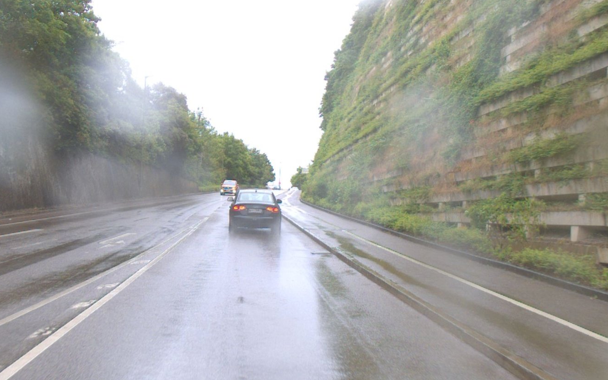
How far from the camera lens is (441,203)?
933 inches

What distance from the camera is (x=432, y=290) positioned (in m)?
11.2

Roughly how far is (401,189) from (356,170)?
9731 millimetres

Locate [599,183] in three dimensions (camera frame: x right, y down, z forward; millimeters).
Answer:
(5432, -112, 14031)

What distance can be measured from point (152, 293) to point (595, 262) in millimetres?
7365

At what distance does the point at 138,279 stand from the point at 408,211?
50.4ft

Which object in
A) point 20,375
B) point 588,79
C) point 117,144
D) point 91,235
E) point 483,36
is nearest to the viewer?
point 20,375

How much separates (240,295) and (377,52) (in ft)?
120

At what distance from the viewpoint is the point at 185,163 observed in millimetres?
68041

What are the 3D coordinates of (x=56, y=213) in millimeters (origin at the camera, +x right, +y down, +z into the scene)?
(-10219, 944, 30275)

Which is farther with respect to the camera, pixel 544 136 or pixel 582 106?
pixel 544 136

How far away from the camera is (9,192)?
90.2 feet

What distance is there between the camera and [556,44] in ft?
61.0

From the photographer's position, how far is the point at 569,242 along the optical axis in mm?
14593

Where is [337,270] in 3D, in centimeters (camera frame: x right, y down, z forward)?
(64, 148, 1431)

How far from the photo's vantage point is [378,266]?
14.5 meters

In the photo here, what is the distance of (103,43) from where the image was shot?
39.6 meters

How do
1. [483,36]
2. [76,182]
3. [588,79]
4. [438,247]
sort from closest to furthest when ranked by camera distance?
[588,79] → [438,247] → [483,36] → [76,182]

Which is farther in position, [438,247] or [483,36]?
[483,36]

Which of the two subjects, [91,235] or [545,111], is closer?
[545,111]

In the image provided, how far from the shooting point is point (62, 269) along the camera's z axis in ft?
43.1

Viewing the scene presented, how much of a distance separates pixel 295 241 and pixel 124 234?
16.6 ft

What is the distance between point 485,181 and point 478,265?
5.16 meters
